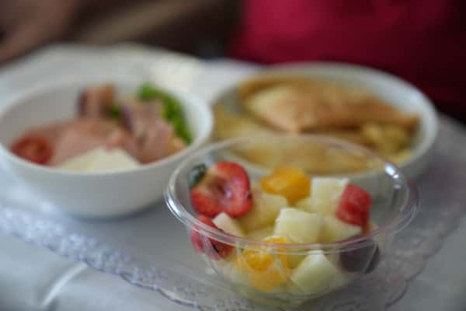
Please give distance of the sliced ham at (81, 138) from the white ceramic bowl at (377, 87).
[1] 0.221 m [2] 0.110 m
1
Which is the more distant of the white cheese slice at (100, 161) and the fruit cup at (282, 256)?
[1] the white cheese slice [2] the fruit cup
1
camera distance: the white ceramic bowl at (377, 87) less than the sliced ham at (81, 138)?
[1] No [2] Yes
1
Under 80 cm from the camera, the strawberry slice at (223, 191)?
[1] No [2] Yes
2
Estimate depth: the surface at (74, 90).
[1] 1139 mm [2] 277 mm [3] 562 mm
3
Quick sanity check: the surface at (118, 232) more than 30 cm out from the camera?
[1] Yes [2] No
1
